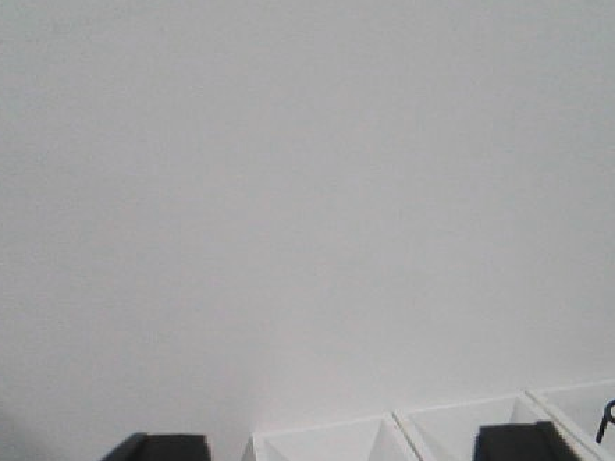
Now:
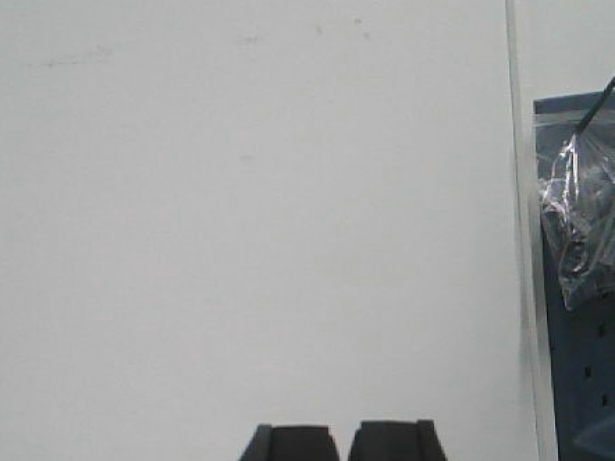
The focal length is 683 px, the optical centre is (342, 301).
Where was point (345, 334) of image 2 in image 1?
out of view
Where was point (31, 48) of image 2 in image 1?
out of view
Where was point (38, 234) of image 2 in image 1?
[378, 55]
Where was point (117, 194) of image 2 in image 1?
[456, 21]
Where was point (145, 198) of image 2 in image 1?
[482, 29]
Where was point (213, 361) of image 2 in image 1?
[516, 214]
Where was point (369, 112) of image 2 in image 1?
out of view
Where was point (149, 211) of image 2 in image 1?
[484, 43]
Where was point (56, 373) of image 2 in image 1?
[372, 198]
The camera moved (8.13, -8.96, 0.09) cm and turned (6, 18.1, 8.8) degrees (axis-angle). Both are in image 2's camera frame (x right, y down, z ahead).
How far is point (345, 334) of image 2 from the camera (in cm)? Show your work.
Match in image 1: out of view, so can't triangulate
Depth ≈ 83.8 cm
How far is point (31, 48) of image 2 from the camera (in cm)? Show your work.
Match in image 1: out of view, so can't triangulate
Depth ≈ 61.9 cm
